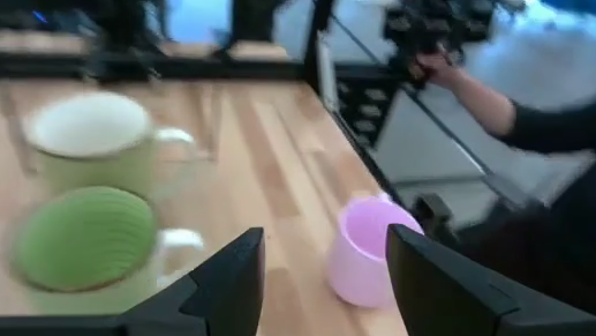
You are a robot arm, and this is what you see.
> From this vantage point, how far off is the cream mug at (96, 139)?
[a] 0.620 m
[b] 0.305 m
b
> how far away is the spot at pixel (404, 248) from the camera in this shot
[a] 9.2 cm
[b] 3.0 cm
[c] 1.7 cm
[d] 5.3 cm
a
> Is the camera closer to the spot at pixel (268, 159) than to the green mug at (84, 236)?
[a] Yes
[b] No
b
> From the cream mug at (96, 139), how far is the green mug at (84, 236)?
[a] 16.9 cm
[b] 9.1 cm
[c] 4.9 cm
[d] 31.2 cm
b
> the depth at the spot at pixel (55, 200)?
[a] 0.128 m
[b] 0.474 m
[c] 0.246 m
c
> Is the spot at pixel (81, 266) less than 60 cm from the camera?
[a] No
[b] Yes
b
